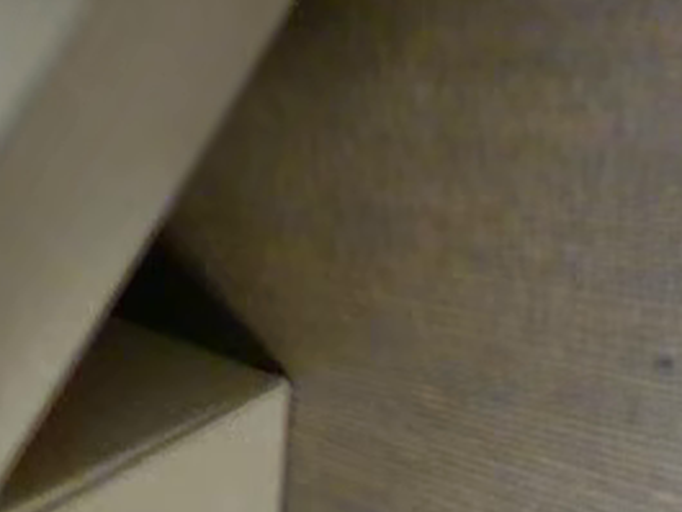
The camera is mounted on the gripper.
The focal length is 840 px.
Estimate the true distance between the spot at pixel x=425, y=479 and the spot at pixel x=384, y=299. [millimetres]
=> 42 millimetres
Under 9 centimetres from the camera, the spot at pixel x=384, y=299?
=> No
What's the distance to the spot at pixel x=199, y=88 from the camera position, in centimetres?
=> 14.6 centimetres
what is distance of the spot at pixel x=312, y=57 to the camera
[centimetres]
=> 18.1 centimetres
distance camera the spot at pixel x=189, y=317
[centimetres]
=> 21.8 centimetres
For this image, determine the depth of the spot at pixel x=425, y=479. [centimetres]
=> 19.1 centimetres
